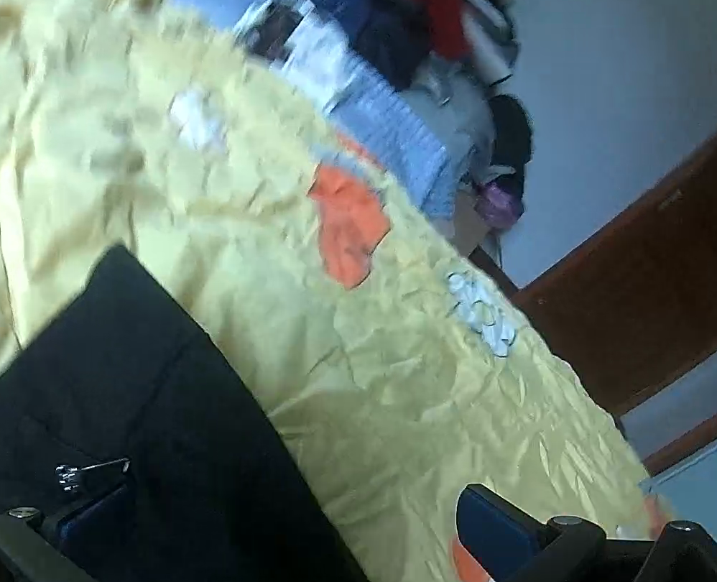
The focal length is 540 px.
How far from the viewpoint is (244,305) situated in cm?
27.8

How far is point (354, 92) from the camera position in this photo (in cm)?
76.4

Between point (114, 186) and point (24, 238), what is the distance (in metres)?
0.07

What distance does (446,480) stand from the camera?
312 mm

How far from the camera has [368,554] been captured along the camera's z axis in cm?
23.4

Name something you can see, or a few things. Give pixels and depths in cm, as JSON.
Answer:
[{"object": "bedspread", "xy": [418, 396], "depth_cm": 34.6}]

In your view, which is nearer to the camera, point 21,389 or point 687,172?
point 21,389

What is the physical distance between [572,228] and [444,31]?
1.08m

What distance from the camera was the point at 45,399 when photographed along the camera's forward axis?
150 millimetres

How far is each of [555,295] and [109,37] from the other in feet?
7.36

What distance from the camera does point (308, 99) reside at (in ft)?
1.80

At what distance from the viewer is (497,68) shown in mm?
1718

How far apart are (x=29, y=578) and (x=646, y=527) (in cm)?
62.1

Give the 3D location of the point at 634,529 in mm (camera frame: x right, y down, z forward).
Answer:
(301, 239, 472)

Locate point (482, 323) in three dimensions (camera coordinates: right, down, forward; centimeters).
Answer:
(11.6, 2.9, 49.2)

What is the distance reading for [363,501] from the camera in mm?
254

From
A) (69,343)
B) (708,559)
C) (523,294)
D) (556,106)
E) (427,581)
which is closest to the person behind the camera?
(708,559)

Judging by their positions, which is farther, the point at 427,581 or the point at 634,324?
the point at 634,324
